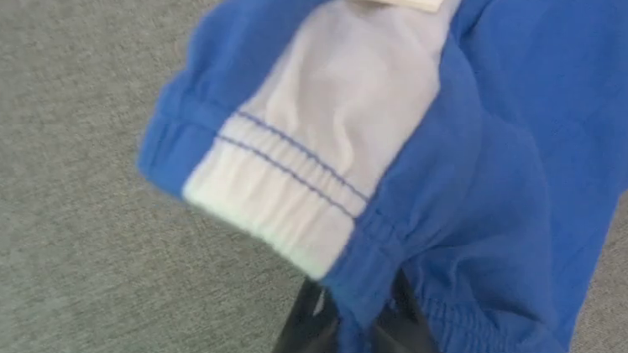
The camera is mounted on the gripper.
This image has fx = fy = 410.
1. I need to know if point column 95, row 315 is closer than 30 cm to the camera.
yes
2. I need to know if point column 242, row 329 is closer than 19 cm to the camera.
yes
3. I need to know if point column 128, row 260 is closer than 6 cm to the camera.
no
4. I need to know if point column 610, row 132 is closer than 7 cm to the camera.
no
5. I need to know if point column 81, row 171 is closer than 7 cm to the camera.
no
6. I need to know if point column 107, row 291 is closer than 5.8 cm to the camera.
no
